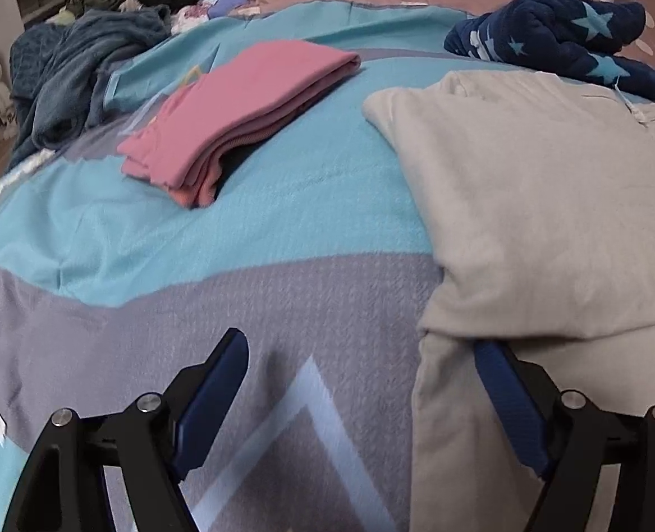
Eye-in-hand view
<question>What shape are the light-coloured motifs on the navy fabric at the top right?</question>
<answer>Five-pointed stars</answer>
<question>Say the depth of the folded pink garment near (250, 111).</question>
<answer>24.3 centimetres.</answer>
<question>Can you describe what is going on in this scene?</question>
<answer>Clothes are laid out on a bed or similar surface covered with a blue and grey patterned fabric. A folded pink item, a beige garment, a navy item with stars and a crumpled dark blue-grey cloth are in view. Two black grippers with dark blue pads reach in from the bottom, and the right one is at the beige garment.</answer>
<question>Pick the nearer of the pale grey garment near (581, 211) and the navy star-patterned fleece near (559, 32).</question>
<answer>The pale grey garment.</answer>
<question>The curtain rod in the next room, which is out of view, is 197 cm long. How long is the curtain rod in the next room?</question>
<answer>The curtain rod in the next room is 197 cm long.</answer>
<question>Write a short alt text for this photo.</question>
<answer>Two black robotic grippers reach toward clothes on a blue and grey patterned cover.</answer>
<question>Based on this photo, what's the distance between the folded pink garment near (250, 111) and the spot at pixel (99, 180)?</question>
<answer>29.1 centimetres.</answer>
